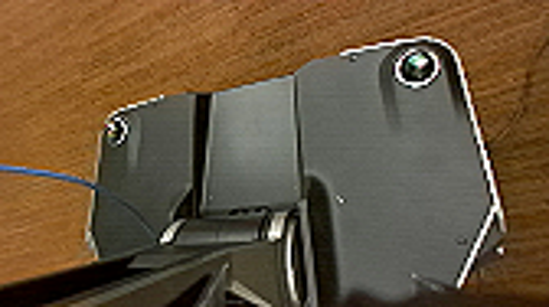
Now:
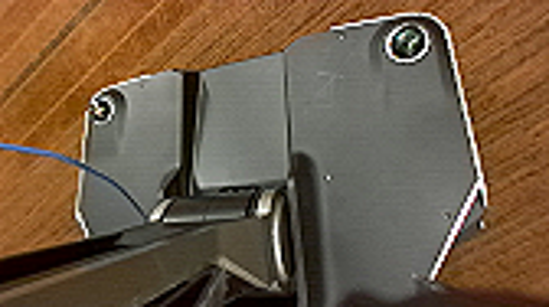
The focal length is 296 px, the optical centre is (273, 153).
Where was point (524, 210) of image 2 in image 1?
out of view
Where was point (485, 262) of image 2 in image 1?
out of view
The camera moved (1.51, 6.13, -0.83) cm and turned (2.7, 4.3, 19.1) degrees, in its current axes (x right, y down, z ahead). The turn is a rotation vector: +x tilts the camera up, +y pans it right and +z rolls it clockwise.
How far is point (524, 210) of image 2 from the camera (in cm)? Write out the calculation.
Same point in image 1: out of view, so can't triangulate
Depth by eye ≈ 56.0 cm
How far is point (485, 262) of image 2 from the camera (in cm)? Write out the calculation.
Same point in image 1: out of view, so can't triangulate
Depth by eye ≈ 57.7 cm
